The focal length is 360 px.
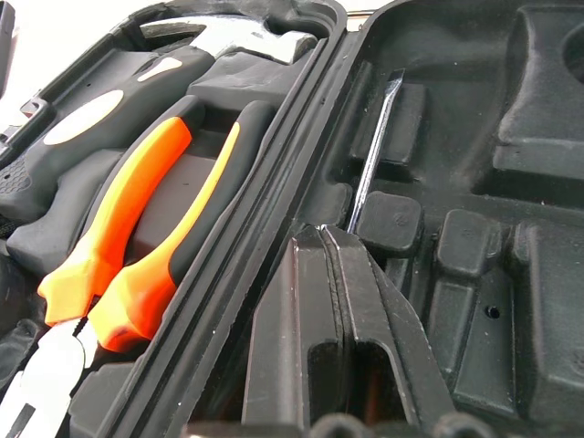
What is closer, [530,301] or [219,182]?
[530,301]

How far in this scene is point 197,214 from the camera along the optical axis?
11.5cm

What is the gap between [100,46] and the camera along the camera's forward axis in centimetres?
20.0

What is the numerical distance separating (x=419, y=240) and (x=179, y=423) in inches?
3.00

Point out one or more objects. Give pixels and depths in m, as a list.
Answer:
- thin screwdriver shaft (374, 147): 0.131 m

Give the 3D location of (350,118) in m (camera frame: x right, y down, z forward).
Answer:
(0.022, -0.039, 0.136)

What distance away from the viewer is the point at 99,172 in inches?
5.54

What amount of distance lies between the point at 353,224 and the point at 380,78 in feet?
0.253

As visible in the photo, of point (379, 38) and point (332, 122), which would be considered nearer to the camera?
point (332, 122)

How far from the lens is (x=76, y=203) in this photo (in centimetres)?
13.3

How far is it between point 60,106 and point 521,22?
21.4 centimetres

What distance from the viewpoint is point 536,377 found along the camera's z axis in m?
0.078

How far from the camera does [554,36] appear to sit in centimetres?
13.6

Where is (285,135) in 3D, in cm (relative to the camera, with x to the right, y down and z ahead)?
(-0.2, -3.1, 12.8)

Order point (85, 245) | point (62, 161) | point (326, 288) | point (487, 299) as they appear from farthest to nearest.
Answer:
point (62, 161), point (85, 245), point (487, 299), point (326, 288)

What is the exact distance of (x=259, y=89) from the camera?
0.151m

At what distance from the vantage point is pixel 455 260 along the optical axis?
93mm

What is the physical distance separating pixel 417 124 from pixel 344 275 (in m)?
0.087
